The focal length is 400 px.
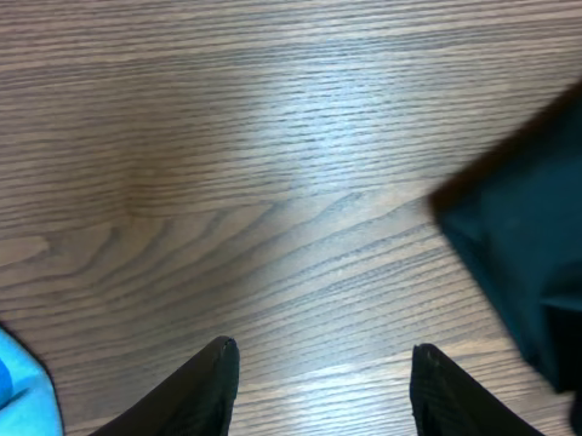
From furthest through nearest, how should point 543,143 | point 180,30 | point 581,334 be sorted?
point 581,334, point 543,143, point 180,30

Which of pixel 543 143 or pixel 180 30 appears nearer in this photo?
pixel 180 30

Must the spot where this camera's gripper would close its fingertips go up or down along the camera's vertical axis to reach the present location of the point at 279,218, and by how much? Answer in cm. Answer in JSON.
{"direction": "up", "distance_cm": 3.4}

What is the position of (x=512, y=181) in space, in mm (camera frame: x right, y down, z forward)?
(147, -25, 249)

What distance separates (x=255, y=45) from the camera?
0.743ft

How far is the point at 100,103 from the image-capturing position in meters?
0.227

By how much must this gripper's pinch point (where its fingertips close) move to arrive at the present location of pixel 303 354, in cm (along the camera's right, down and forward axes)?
(0.1, 5.8, 17.2)

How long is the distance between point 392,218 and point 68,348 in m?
0.217

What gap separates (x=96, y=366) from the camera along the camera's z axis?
256 millimetres

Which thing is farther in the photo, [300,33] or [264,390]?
[264,390]

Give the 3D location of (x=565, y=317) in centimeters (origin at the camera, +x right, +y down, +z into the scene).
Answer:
(20.2, 7.4, 27.0)

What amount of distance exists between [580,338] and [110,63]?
0.361m

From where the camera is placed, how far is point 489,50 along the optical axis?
0.236 metres

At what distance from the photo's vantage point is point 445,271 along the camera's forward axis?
0.263 meters

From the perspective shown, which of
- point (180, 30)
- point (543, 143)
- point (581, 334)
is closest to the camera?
point (180, 30)

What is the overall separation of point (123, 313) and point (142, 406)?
0.205 metres

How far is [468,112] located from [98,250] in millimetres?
243

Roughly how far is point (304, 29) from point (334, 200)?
10.2 centimetres

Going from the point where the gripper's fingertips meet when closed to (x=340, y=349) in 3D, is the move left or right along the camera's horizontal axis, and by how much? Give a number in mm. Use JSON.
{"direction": "right", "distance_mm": 26}

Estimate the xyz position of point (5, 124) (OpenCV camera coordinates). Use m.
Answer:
(-0.153, -0.051, 0.225)

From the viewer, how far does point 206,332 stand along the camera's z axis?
10.14 inches

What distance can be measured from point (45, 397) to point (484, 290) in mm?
292

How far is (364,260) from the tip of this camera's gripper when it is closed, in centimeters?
16.7

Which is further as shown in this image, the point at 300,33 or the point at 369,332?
the point at 369,332

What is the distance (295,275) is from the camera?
0.837ft

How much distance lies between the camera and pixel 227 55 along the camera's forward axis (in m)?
0.226

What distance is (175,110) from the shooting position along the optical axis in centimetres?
23.0
